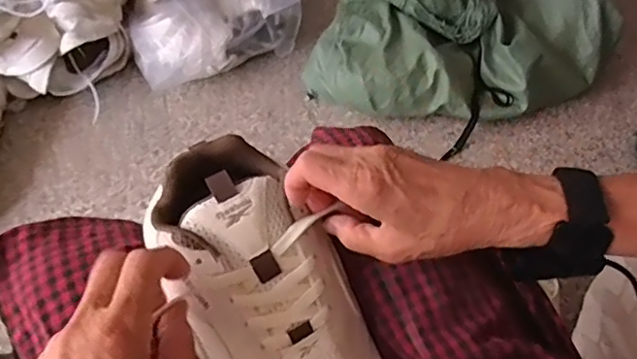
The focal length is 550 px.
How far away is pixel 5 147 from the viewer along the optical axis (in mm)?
1171

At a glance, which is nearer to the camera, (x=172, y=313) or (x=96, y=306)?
(x=96, y=306)

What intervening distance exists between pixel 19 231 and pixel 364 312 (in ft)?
0.861

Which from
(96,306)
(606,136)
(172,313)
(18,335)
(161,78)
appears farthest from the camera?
(161,78)

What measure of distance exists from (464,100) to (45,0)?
33.06 inches

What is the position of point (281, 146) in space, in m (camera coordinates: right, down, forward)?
(-0.066, -0.067, 1.106)

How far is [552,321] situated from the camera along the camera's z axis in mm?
404

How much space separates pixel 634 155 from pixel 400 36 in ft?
1.710

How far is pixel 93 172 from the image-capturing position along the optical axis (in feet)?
3.667

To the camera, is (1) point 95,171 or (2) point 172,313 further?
(1) point 95,171

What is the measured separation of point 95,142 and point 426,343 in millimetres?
958

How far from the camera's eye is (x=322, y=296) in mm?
385

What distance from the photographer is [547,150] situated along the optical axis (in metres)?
1.030

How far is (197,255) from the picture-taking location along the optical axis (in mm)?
385

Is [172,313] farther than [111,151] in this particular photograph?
No

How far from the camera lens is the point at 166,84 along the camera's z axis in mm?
1176

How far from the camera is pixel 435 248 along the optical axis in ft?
1.162

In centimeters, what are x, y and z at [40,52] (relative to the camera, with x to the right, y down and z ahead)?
(-53.1, -25.2, 114.5)

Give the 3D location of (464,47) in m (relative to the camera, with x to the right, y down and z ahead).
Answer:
(0.296, -0.265, 1.054)

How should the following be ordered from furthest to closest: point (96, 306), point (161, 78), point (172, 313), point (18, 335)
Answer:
point (161, 78) > point (18, 335) > point (172, 313) > point (96, 306)

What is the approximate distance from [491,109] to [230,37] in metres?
0.563

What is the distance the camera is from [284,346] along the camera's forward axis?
1.219 ft

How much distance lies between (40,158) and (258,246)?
0.909 meters
